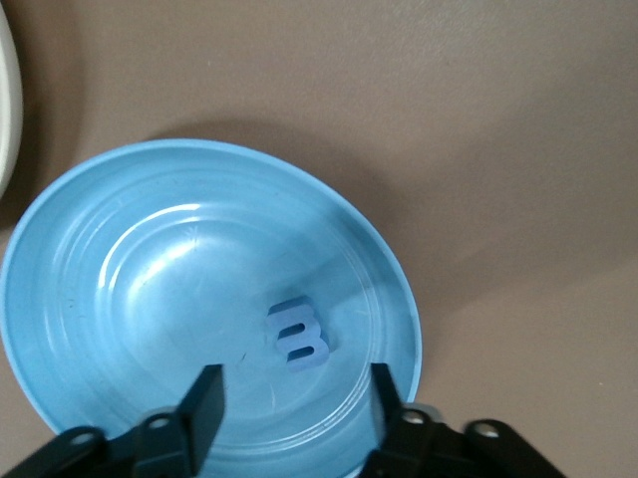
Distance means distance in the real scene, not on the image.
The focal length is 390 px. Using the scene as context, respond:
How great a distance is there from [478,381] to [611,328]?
0.071 metres

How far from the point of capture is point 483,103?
0.163 metres

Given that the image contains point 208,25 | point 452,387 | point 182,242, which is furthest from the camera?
point 452,387

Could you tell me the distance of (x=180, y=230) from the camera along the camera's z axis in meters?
0.187

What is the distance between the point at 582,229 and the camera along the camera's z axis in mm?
177

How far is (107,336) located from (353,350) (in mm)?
132

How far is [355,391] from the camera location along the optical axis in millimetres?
203

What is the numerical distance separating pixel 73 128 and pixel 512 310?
229 millimetres

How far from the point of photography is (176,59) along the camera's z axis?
0.543 ft

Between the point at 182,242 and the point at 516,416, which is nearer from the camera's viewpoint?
the point at 182,242

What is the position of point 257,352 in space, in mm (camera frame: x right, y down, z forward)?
(-34, 59, 204)

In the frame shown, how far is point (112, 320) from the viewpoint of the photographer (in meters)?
0.204

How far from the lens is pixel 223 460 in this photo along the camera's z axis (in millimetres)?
222

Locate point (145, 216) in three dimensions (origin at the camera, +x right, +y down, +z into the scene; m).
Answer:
(-0.084, -0.011, 0.183)

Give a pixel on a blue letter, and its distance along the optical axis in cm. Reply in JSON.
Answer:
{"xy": [296, 336], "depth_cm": 19.2}

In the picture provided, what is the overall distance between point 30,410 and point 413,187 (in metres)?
0.262

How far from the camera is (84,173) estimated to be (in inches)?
6.11

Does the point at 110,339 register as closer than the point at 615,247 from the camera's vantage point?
No
